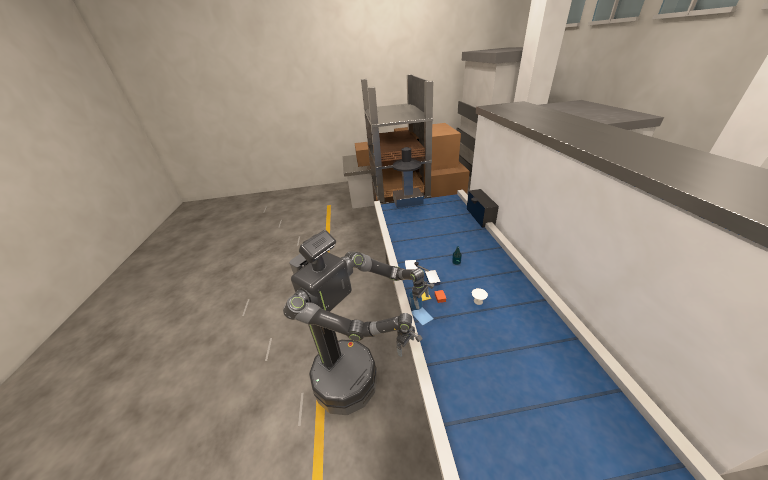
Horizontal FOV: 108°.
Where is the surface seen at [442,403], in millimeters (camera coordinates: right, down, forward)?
(289, 807, 1377)

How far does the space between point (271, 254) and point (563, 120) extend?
11.961ft

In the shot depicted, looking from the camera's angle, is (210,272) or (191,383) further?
(210,272)

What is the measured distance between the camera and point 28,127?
3.113m

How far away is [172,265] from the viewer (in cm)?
392.3

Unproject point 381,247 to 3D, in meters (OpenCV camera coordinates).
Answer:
(-0.035, 0.105, 3.902)

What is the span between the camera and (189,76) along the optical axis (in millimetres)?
4534

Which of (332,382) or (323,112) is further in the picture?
(323,112)

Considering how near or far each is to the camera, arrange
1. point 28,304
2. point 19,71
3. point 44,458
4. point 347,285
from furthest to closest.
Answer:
point 19,71, point 28,304, point 44,458, point 347,285

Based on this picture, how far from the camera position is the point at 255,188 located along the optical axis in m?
5.724

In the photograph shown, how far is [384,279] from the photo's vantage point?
3367 millimetres

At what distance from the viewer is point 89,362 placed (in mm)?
2720

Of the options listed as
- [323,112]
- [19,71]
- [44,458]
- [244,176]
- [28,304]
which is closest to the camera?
[44,458]

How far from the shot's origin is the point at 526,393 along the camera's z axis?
4.546ft

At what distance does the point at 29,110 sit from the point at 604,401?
5814mm

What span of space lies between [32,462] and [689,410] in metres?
4.068

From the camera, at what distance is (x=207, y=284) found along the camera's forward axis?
3.535m

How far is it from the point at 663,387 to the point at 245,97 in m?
5.970

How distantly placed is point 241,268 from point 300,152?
2.712m

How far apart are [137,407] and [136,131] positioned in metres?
4.526

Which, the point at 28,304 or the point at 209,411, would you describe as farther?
the point at 28,304

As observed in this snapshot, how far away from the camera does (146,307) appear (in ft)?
10.760

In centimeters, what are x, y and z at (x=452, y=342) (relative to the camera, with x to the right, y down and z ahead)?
(40.5, 60.6, 164.8)
